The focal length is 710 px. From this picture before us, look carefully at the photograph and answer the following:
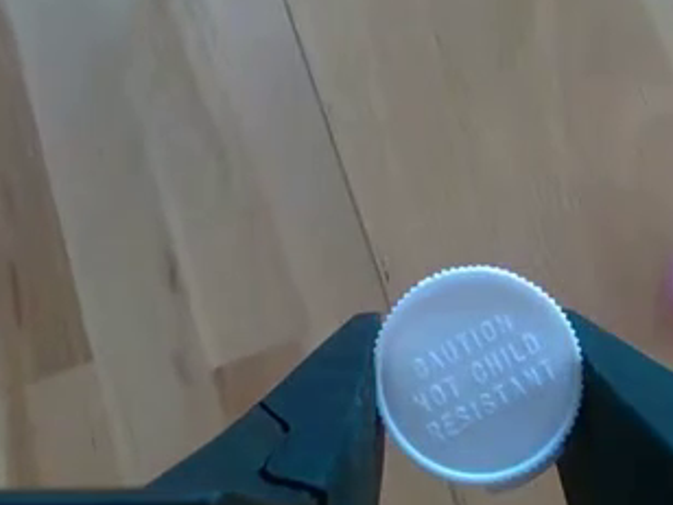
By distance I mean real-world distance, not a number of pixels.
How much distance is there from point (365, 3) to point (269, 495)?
0.431ft

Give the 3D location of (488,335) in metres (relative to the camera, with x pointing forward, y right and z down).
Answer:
(0.087, 0.019, 0.010)

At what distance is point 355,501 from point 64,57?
30.4 centimetres

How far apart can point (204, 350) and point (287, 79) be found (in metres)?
0.124

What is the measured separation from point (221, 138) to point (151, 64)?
4.9 centimetres

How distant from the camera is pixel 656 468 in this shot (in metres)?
0.066

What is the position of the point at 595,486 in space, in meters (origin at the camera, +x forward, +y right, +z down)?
(0.081, 0.030, 0.027)

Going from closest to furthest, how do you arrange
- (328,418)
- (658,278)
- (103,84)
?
(328,418), (658,278), (103,84)

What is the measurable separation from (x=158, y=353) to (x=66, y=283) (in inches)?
1.97

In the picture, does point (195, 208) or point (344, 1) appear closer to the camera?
point (344, 1)

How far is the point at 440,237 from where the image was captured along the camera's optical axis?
0.153 meters

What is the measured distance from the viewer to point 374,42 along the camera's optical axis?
0.162m

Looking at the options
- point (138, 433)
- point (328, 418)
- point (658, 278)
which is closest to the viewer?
point (328, 418)

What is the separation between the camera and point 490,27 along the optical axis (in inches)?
6.35

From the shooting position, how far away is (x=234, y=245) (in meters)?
0.309

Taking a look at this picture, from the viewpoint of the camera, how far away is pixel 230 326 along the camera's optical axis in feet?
0.996

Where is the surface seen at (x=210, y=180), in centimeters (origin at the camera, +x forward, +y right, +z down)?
(31.5, -5.4, -3.2)

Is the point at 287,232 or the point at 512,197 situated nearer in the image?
the point at 512,197

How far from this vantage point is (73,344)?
30.7cm

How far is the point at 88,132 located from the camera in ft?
1.058

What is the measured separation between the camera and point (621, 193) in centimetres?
15.2

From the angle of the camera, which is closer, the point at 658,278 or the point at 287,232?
the point at 658,278
